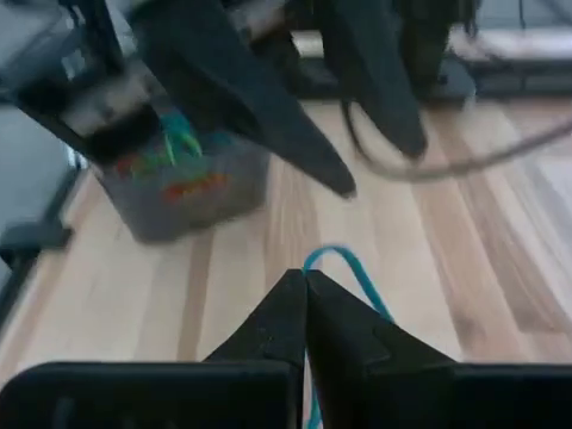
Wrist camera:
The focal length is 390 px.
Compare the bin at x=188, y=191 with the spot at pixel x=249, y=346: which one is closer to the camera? The spot at pixel x=249, y=346
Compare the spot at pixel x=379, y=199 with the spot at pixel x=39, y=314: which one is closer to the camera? The spot at pixel x=39, y=314
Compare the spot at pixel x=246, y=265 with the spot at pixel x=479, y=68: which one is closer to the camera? The spot at pixel x=246, y=265
